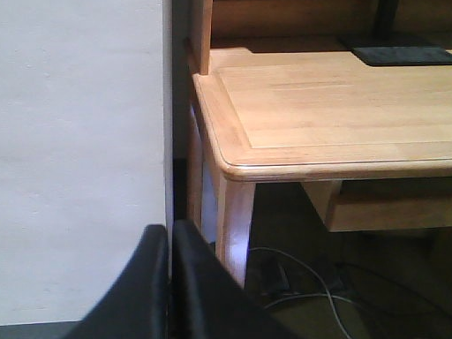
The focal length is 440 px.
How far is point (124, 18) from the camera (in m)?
0.704
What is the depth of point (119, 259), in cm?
96.5
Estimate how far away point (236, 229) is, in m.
0.584
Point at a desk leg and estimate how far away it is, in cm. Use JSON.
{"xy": [235, 197], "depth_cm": 55.6}
